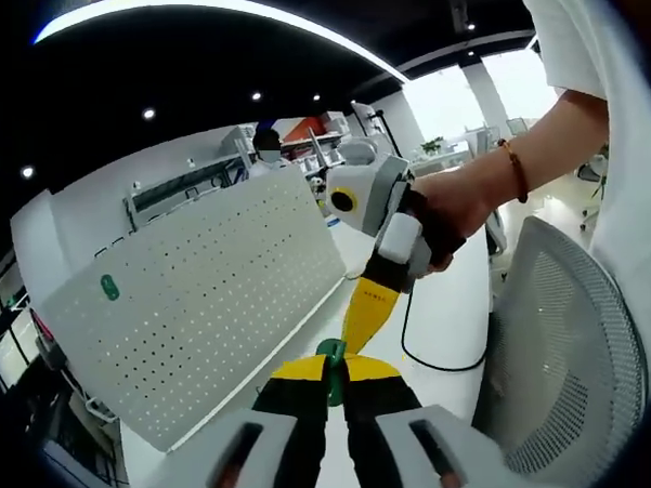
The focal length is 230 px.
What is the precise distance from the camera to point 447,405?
205mm

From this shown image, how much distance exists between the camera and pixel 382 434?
0.141 feet

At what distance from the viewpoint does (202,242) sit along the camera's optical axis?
0.398m

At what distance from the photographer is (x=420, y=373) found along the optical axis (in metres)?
0.276

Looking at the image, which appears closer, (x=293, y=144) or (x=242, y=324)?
(x=242, y=324)

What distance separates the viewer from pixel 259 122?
11.643 feet

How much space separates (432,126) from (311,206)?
18.097 feet

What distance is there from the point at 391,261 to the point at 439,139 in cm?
409.2

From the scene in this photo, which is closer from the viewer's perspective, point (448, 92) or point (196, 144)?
point (196, 144)

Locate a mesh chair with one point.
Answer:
(568,361)

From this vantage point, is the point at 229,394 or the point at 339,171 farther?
the point at 229,394

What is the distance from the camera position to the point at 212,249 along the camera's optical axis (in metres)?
0.414

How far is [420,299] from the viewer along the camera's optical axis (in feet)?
1.443

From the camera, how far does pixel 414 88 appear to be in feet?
14.442

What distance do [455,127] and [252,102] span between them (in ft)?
14.620

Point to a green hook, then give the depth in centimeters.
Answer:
(333,364), 10.6 centimeters

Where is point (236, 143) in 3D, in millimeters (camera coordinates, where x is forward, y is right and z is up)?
(2482, -1098, 1242)

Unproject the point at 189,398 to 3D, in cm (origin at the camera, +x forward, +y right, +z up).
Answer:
(30.6, -26.5, -29.6)

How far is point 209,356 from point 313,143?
3.719 metres
